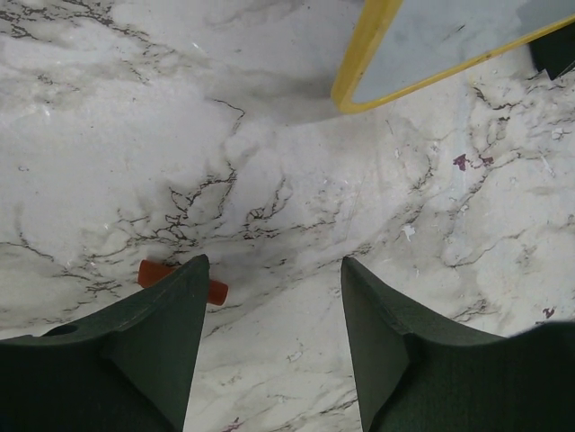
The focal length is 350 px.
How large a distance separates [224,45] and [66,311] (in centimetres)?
14.1

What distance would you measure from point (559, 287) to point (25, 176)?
1.014 feet

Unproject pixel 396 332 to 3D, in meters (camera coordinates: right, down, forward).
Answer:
(0.022, 0.023, 0.073)

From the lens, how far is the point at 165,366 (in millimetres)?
97

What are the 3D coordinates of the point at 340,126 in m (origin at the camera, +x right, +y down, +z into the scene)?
(0.024, -0.044, 0.167)

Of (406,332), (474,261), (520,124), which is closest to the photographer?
(406,332)

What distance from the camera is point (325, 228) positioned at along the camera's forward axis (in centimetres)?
18.1

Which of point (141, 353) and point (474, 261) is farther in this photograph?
point (474, 261)

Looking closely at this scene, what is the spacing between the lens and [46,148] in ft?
0.467

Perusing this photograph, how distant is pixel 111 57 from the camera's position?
138 mm

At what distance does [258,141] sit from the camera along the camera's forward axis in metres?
0.161

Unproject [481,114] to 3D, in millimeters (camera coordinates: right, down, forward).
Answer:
(99, -55, 182)

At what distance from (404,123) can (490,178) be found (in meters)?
0.064

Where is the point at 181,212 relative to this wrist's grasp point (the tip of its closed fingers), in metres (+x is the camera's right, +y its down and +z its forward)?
(-0.044, -0.022, 0.013)

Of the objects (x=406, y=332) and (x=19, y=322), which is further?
(x=19, y=322)

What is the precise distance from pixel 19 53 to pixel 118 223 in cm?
7.4

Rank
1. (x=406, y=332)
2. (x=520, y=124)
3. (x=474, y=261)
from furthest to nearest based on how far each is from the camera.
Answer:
(x=474, y=261), (x=520, y=124), (x=406, y=332)

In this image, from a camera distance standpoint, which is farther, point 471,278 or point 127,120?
point 471,278

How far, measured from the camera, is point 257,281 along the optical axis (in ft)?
0.595

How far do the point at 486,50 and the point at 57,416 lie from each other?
0.175m

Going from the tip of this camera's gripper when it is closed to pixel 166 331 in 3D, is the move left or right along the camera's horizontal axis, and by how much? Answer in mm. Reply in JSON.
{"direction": "left", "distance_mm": 28}

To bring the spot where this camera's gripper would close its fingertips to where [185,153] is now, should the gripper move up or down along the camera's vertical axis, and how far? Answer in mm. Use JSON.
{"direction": "up", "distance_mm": 48}

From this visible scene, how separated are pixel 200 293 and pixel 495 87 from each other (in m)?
0.175

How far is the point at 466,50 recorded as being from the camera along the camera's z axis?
13.0 cm

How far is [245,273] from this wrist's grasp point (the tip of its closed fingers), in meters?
0.035

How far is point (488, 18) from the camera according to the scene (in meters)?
0.108

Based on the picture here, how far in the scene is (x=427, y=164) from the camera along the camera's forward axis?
0.183m
